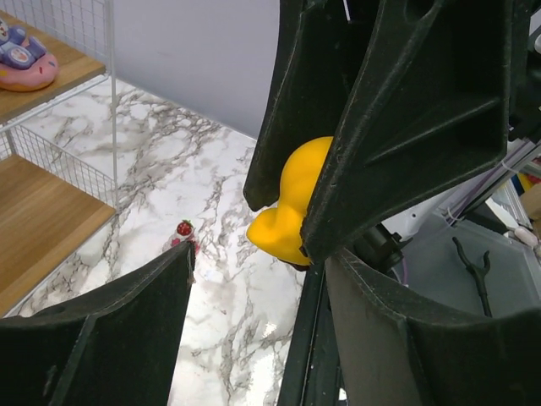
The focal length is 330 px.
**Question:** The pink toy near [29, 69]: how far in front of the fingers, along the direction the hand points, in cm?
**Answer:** Still 18.7 cm.

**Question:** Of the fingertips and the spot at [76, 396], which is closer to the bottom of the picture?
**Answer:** The spot at [76, 396] is nearer the bottom of the picture than the fingertips.

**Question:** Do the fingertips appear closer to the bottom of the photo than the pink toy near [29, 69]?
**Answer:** Yes.

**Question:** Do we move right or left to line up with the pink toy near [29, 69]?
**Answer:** The answer is left.

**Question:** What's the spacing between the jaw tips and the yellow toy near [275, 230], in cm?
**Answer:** 2.7 cm from the fingertips.

